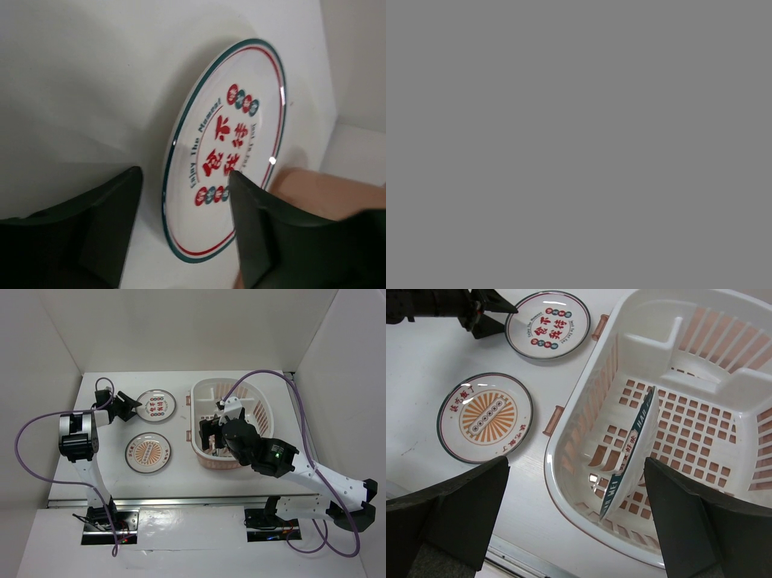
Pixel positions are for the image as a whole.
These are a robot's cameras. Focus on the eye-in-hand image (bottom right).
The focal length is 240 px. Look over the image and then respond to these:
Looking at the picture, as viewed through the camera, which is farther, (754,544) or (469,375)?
(469,375)

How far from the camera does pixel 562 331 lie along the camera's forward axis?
549 mm

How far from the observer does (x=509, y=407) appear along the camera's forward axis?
49.3 centimetres

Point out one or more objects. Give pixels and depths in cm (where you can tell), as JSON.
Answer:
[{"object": "teal-rimmed plate", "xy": [630, 454]}, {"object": "pink dish rack", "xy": [699, 313], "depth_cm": 39.7}]

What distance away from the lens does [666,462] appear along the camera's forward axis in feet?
1.415

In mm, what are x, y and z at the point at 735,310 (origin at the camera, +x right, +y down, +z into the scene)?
(238, -191, 367)

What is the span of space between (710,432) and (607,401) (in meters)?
0.204

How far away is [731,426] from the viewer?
446 mm

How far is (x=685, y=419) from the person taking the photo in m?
0.456

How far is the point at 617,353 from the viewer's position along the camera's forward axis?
0.423m

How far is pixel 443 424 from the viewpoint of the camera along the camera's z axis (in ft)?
1.561

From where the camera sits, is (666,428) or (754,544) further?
(666,428)

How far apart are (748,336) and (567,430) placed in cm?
33.9

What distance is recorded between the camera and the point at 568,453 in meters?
0.347

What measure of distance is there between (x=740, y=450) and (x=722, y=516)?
43.9 centimetres

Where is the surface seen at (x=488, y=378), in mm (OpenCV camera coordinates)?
(-206, -115, 504)

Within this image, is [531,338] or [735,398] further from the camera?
[531,338]

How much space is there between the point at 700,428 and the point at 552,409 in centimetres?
29.1
